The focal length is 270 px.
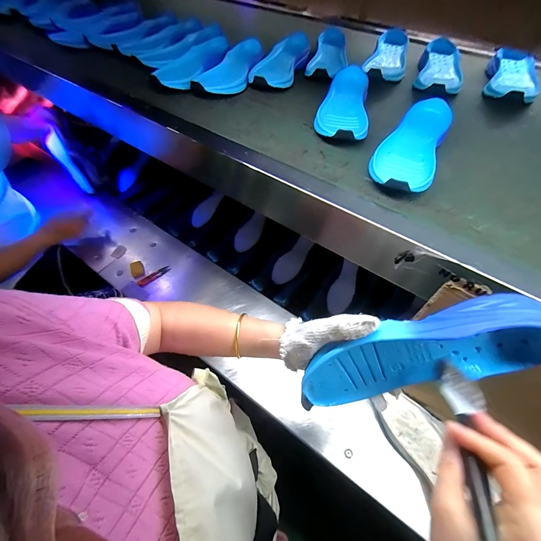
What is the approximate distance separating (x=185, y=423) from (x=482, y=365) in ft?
0.991

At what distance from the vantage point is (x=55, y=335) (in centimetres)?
21.4

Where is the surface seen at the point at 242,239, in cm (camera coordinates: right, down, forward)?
(-9.6, -10.4, 92.3)

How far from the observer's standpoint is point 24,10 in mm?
930

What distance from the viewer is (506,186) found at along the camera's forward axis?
419 mm

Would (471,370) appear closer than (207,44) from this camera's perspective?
Yes

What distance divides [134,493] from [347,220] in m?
0.707

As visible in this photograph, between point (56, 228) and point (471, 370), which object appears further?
point (56, 228)

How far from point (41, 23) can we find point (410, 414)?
154.4cm

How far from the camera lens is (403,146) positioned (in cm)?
44.6

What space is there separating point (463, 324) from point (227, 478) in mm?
263

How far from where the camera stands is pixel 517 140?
1.641ft

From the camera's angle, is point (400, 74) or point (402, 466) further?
point (402, 466)

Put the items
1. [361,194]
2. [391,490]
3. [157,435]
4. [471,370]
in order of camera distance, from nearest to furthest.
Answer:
[157,435]
[471,370]
[361,194]
[391,490]

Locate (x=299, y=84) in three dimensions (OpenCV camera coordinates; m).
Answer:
(0.067, -0.436, 0.633)

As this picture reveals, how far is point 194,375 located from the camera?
1.108 ft

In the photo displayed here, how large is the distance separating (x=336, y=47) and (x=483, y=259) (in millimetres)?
665

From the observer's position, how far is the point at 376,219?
0.381 meters

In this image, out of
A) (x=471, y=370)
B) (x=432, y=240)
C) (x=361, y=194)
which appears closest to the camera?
(x=471, y=370)

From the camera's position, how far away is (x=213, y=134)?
505 millimetres

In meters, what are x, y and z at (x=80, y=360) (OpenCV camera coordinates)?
(-0.153, 0.072, 0.217)

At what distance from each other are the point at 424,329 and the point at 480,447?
9.7 cm

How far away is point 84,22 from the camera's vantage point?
80.8 cm
